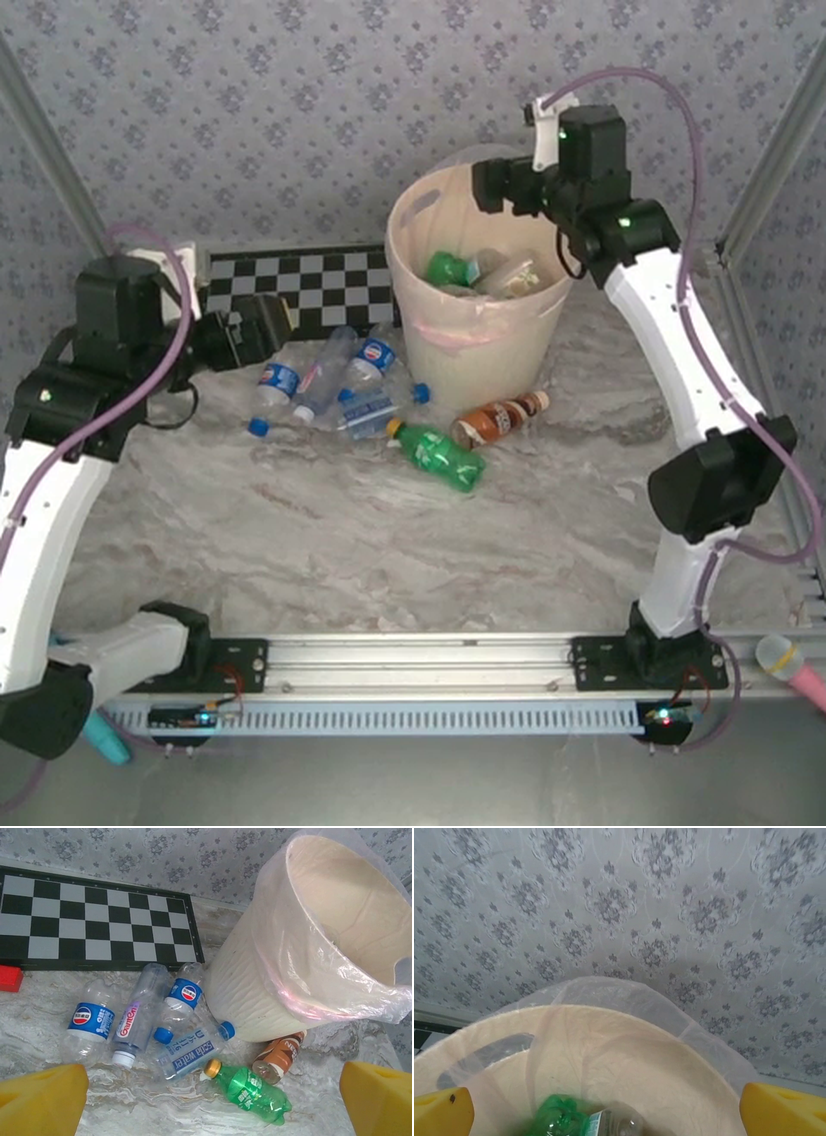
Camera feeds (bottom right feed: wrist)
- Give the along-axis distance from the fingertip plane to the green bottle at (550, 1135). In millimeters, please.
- 135 mm
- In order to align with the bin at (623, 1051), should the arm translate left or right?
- Right
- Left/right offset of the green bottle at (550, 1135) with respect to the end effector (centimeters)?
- Left 5.9 cm
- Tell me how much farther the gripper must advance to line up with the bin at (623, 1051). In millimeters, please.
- 131 mm
